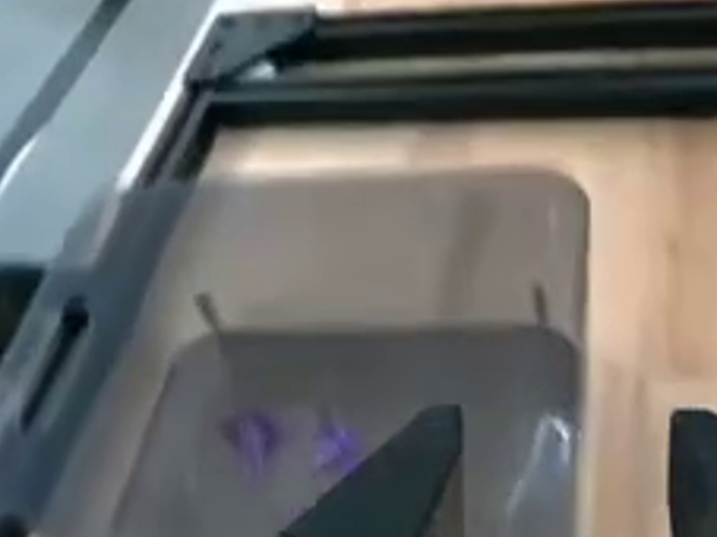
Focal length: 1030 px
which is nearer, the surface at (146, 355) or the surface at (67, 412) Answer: surface at (67, 412)
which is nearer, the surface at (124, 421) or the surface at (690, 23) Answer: surface at (124, 421)
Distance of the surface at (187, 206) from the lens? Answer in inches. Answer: 16.8
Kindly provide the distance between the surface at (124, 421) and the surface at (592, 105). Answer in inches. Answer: 10.1
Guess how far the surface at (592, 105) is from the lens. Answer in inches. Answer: 19.1
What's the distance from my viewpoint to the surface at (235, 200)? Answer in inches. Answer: 16.8
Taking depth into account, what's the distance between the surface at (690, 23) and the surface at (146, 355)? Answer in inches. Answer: 11.8
